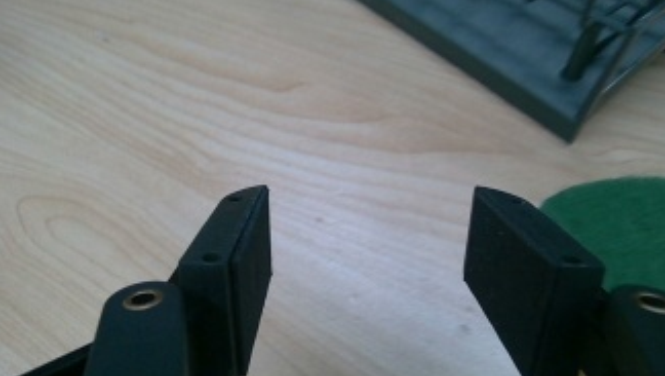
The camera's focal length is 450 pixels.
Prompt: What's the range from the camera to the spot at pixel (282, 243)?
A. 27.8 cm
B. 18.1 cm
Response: B

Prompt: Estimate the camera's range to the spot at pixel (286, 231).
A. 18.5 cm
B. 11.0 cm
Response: A

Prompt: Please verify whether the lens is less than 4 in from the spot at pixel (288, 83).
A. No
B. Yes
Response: A

